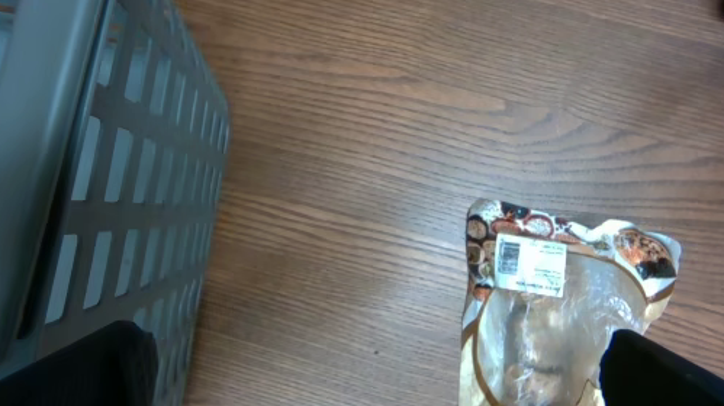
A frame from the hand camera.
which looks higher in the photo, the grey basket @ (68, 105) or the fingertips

the grey basket @ (68, 105)

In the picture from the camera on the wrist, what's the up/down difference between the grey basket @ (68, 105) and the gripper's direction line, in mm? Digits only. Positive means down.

-42

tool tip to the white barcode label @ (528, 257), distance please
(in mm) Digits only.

269

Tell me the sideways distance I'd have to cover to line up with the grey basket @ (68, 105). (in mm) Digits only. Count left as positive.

69

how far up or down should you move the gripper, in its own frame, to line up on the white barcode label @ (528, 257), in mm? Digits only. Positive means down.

124

